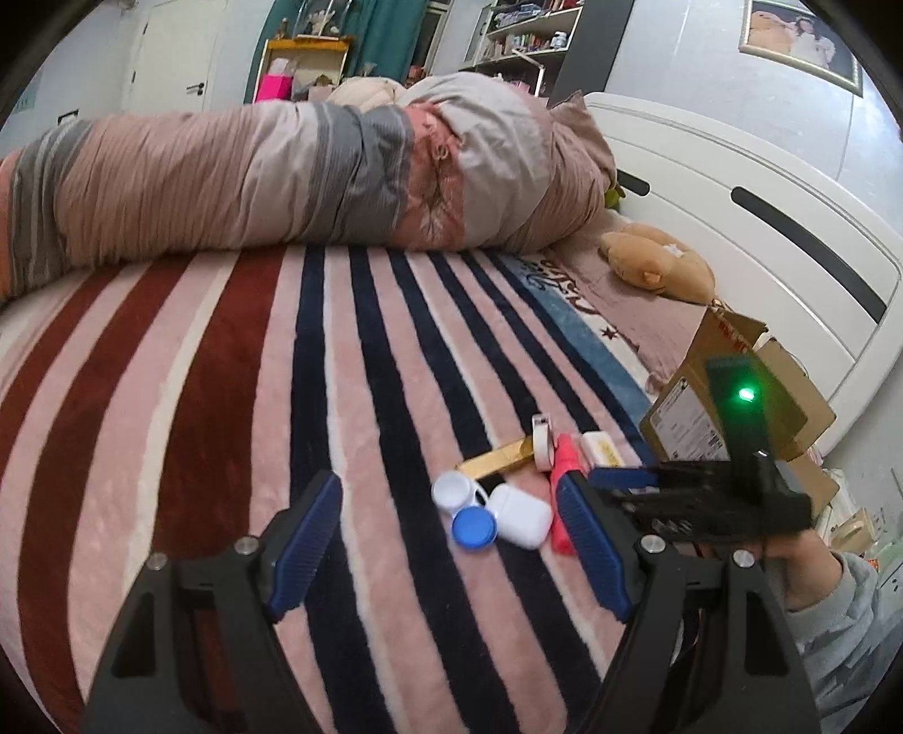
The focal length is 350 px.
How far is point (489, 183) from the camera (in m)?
0.489
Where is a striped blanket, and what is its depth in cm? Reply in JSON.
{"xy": [174, 396], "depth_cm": 23.1}
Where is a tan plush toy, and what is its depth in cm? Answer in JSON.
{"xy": [644, 256], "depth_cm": 51.6}
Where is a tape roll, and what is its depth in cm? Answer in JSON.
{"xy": [543, 449], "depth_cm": 27.4}
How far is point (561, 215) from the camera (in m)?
0.604
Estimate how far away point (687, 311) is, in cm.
49.4
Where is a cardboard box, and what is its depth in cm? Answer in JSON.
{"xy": [682, 427], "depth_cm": 30.6}
